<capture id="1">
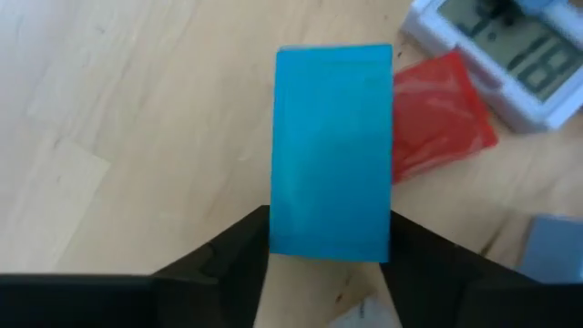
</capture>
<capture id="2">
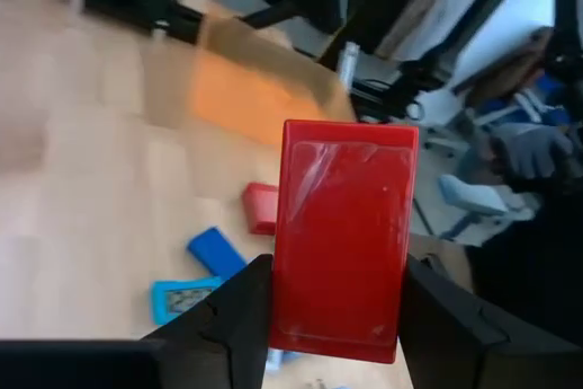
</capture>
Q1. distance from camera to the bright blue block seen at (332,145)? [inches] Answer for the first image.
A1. roughly 3.3 inches

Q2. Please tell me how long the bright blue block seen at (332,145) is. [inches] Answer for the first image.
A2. roughly 2.4 inches

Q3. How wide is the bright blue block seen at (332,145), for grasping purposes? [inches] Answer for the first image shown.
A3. roughly 1.3 inches

